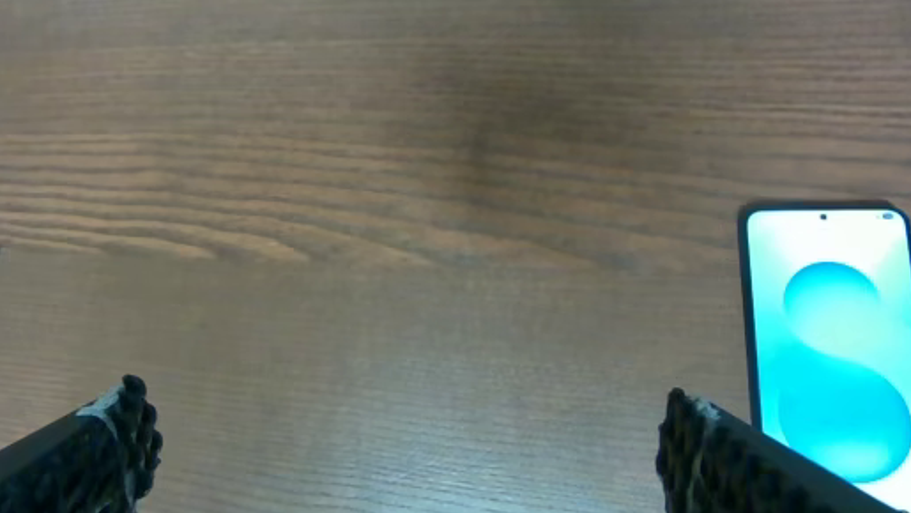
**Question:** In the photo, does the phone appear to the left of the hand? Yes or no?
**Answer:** no

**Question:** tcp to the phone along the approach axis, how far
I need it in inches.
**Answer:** 5.4 inches

